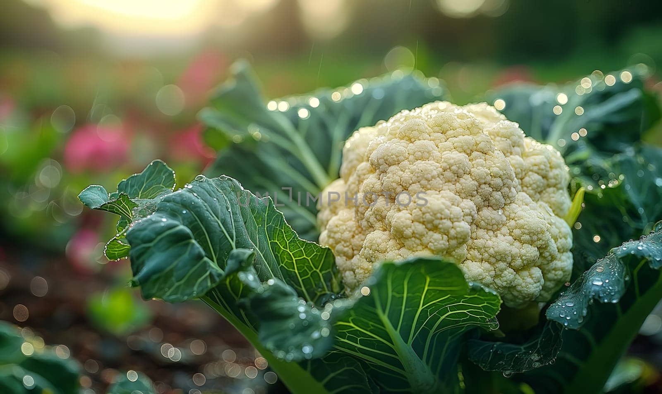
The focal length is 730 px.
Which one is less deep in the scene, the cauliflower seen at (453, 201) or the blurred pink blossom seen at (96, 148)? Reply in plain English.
Of the blurred pink blossom seen at (96, 148) and the cauliflower seen at (453, 201), the one nearer the lens is the cauliflower.
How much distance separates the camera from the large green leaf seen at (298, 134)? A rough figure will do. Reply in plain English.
The picture puts the large green leaf seen at (298, 134) at a depth of 60 cm.
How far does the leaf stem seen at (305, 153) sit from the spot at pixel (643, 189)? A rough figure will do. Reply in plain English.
The distance of the spot at pixel (643, 189) from the leaf stem seen at (305, 153) is about 25 cm.
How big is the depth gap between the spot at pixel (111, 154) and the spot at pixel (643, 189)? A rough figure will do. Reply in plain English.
Along the depth axis, the spot at pixel (111, 154) lies beyond the spot at pixel (643, 189) by 39 cm.
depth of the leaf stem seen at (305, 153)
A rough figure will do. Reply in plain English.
Along the camera's viewing axis, the leaf stem seen at (305, 153) is 59 cm out.
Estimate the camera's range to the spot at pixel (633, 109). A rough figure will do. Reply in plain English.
The spot at pixel (633, 109) lies at roughly 57 cm from the camera.
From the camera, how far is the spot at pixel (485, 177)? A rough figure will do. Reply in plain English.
The distance between the lens and the spot at pixel (485, 177) is 46 cm.
